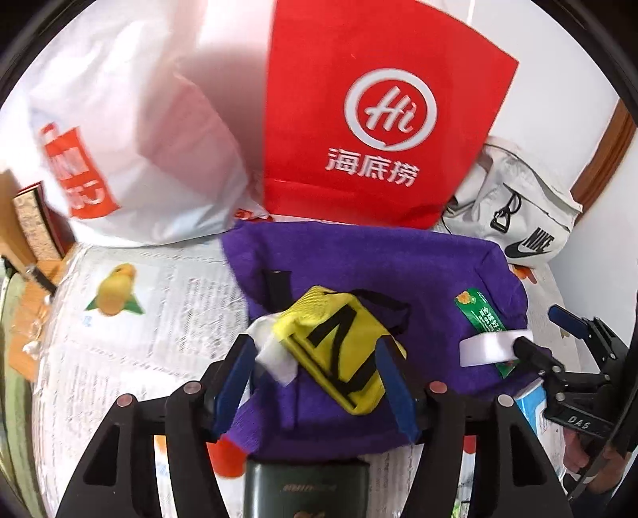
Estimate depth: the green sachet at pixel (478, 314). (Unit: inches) 10.0
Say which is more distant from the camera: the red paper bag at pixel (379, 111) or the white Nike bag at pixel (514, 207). white Nike bag
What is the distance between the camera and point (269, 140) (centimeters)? 20.8
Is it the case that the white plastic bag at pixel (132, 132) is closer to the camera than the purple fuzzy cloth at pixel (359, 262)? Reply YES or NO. YES.
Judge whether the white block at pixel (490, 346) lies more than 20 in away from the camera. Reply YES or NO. NO.
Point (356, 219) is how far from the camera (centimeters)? 28.6
